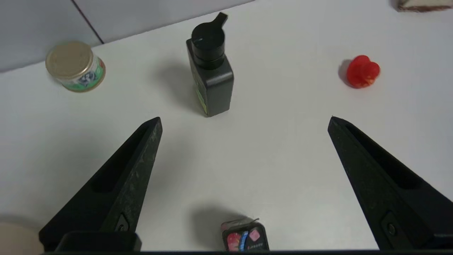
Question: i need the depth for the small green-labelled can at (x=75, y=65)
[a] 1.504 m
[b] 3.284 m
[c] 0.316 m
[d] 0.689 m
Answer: c

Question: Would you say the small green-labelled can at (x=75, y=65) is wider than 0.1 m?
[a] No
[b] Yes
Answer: a

